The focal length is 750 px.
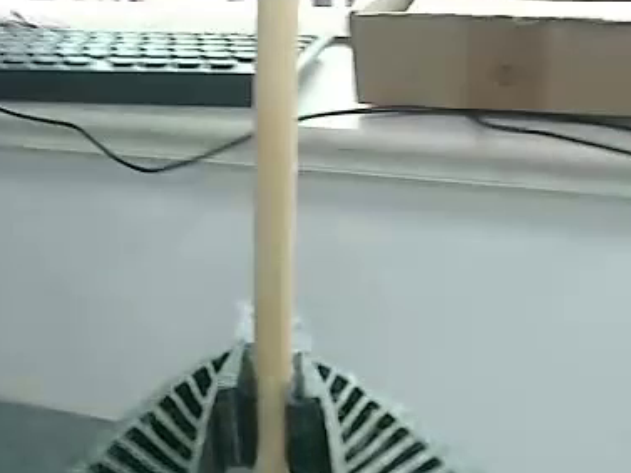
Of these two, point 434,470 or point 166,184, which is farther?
point 166,184

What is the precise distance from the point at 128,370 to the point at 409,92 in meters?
0.319

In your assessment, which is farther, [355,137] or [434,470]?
[355,137]

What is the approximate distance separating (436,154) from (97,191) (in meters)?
0.235

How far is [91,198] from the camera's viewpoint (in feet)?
1.679

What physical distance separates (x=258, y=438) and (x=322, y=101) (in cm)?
33.2

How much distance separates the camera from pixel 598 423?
0.476 metres

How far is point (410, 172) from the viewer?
421 mm

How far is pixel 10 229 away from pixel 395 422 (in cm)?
50.0

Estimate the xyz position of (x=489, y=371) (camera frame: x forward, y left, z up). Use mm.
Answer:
(482, -111, -86)

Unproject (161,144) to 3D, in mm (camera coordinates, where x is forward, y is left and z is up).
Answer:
(456, 93, 56)

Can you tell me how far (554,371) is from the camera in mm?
467

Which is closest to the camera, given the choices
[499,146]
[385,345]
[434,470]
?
[434,470]

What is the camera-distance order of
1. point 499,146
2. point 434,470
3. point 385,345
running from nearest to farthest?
point 434,470, point 499,146, point 385,345

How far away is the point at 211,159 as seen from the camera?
1.526 ft

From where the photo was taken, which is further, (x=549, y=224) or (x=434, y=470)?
(x=549, y=224)

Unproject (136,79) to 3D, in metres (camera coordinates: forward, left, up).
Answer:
(0.436, 0.103, 0.091)

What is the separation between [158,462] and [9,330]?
552mm

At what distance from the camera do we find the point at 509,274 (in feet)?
1.457

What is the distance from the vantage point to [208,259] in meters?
0.508

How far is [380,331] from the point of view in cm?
49.3

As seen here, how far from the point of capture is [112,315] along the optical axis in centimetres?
56.1

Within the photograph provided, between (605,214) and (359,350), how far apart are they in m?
0.184
